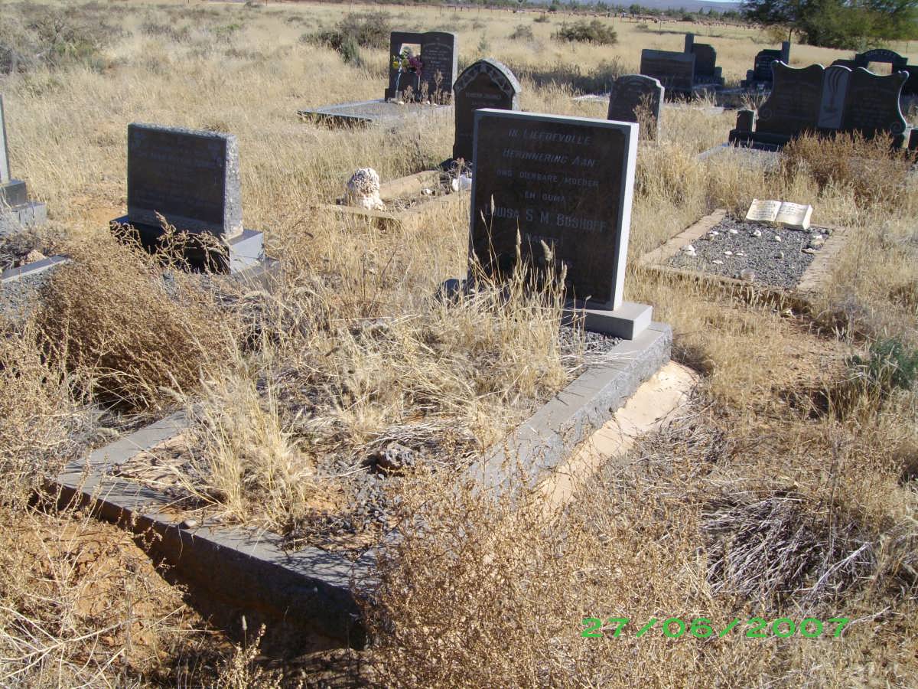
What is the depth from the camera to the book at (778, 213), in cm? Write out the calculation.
Opposite edges: (748, 209), (811, 218)
True size across the line of sight ≈ 42.0 cm
Size in the image = √((811 - 748)² + (218 - 209)²) = 64 px
Focal length ≈ 950 px
Distance = focal length × true size / size in the image = 950 × 42.0 / 64 = 623.4 cm
